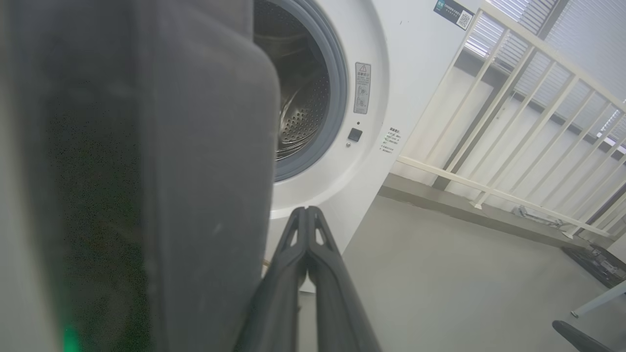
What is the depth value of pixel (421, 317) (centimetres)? ~70.4 centimetres
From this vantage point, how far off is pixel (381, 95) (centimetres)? ~40.7 centimetres
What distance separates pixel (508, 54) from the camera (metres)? ~1.076 metres
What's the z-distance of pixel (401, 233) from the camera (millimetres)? ~1076 millimetres
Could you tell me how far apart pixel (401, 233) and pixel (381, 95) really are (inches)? ~32.9 inches
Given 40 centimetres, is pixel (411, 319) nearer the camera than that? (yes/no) no
